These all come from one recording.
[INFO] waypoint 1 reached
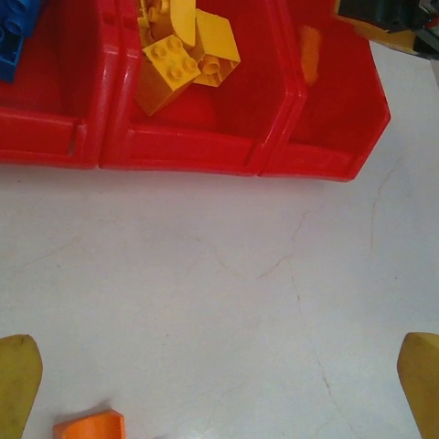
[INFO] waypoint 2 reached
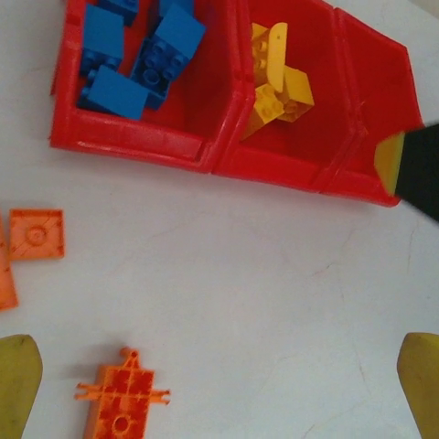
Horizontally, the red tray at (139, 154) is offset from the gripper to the left.
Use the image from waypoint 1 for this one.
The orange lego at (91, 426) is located 5.2 inches from the end effector's fingertips.
